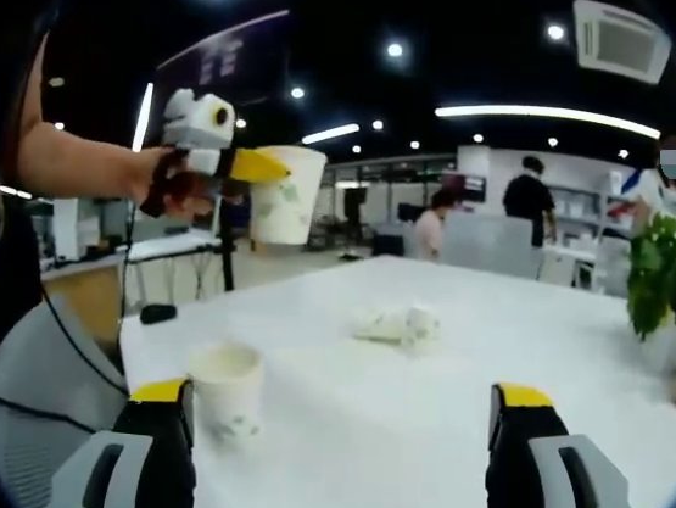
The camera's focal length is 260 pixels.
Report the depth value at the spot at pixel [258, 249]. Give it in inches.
Around 206.1 inches
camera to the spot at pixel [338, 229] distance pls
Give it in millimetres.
Around 5301 millimetres
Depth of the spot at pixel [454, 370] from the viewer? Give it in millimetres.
Around 334 millimetres
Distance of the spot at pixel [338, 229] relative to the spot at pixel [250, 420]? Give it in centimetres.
Around 515.3 centimetres
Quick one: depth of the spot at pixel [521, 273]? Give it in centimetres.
Around 92.2 centimetres
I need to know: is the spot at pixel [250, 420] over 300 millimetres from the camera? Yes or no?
No
